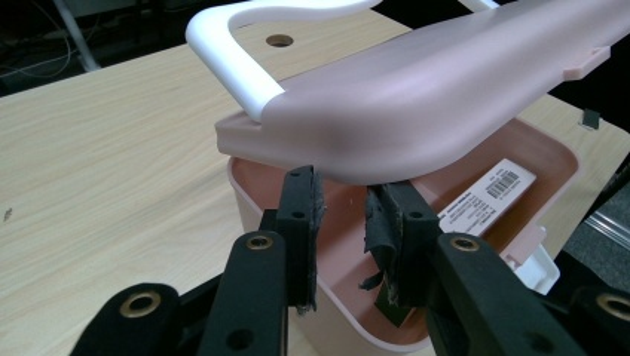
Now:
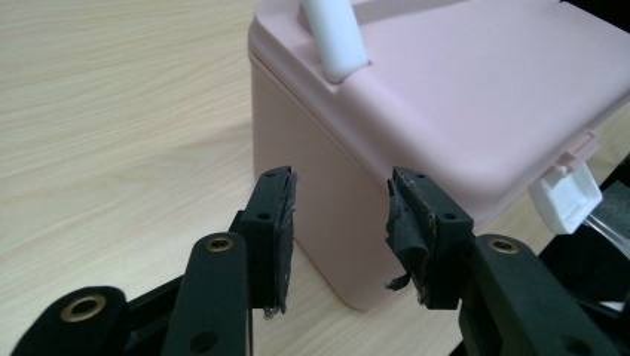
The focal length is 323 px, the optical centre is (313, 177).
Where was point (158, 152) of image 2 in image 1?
[163, 238]
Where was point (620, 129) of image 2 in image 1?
[601, 152]
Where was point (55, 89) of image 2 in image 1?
[67, 186]
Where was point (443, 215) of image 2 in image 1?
on the gripper
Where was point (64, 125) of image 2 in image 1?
[78, 222]
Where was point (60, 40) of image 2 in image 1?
[67, 134]
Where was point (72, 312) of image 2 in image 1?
on the gripper
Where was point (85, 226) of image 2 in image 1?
hidden
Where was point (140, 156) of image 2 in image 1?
[148, 245]
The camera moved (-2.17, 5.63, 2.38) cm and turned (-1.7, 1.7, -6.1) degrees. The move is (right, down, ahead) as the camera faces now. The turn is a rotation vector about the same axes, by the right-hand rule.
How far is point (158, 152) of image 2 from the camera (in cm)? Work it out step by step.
Match in image 1: (163, 238)
Lens distortion: small
Without the rotation = (163, 238) rotated by (1.7, -1.7, 6.1) degrees = (147, 212)
Shift in y = 212 - 152 = 60 px
Pixels from centre = 212 - 177 = 35 px
Depth = (focal length * move down - pixels from centre * move ahead) / shift = (323 * 5.63 - 35 * 2.38) / 60 = (1818.49 - 83.3) / 60 = 1735.19 / 60 = 28.9 cm
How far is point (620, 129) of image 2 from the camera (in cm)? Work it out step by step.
Match in image 1: (601, 152)
Lens distortion: small
Without the rotation = (601, 152) rotated by (1.7, -1.7, 6.1) degrees = (586, 173)
Shift in y = 173 - 129 = 44 px
Pixels from centre = 173 - 177 = -4 px
Depth = (focal length * move down - pixels from centre * move ahead) / shift = (323 * 5.63 - (-4) * 2.38) / 44 = (1818.49 - (-9.52)) / 44 = 1828.01 / 44 = 41.5 cm
